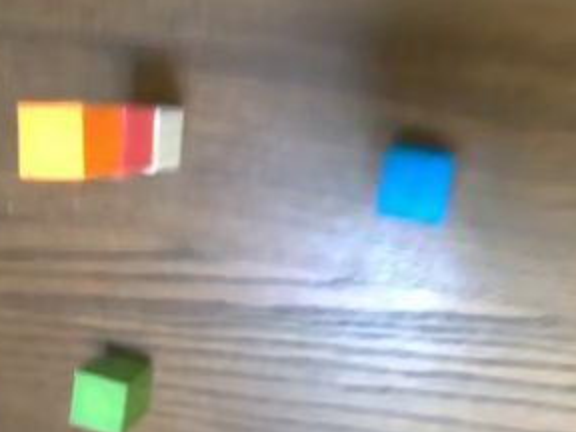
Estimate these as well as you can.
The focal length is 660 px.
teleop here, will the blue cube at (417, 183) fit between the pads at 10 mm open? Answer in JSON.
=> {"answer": false}
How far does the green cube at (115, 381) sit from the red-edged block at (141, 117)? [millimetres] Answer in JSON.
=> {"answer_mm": 120}
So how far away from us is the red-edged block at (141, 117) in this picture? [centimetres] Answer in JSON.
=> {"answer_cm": 26.0}
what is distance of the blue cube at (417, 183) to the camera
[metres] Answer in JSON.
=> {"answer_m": 0.247}
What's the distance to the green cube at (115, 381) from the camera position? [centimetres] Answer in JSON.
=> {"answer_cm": 28.9}
